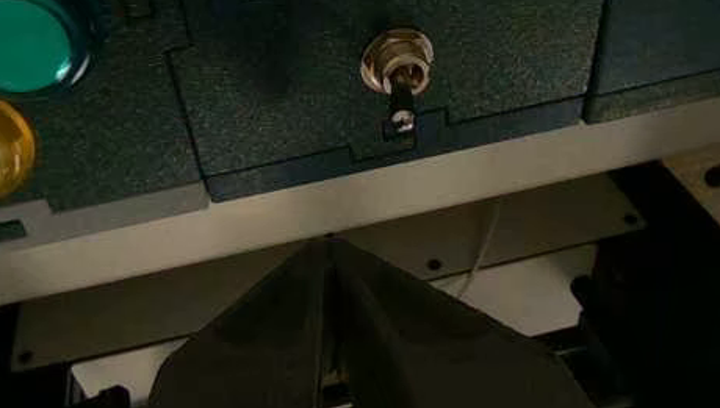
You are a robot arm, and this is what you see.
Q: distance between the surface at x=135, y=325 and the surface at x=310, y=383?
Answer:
40.4 cm
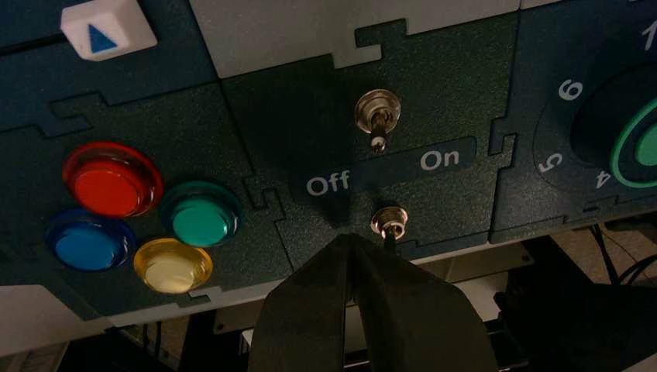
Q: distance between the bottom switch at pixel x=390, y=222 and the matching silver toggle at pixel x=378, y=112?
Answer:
5.2 cm
